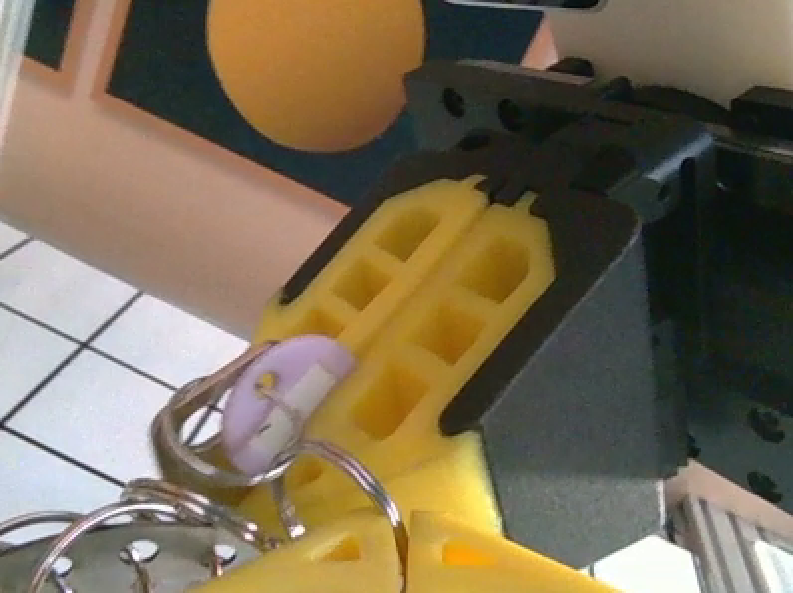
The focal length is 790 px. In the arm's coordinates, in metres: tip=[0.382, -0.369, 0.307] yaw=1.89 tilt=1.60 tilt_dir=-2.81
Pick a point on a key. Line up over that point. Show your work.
Key: pixel (281, 391)
Going straight down, the gripper lands: below the image
Gap right in the image ≈ -0.018 m
Gap up in the image ≈ 0.022 m
Image right, in the arm's axes = (cos(yaw), sin(yaw)) = (cos(1.89), sin(1.89)) = (-0.314, 0.949)
Image up, in the arm's axes = (-sin(yaw), cos(yaw)) = (-0.949, -0.314)
Move = gap right × image right + gap up × image up = -0.018 × (-0.314, 0.949) + 0.022 × (-0.949, -0.314) = (-0.015, -0.024) m
New position = tip + move = (0.382, -0.369) + (-0.015, -0.024) = (0.367, -0.393) m
Length of the move = √((-0.015)² + (-0.024)²) = 0.028 m
Lined up before moving (within 0.02 m)? 0.028 ≥ 0.02, so no
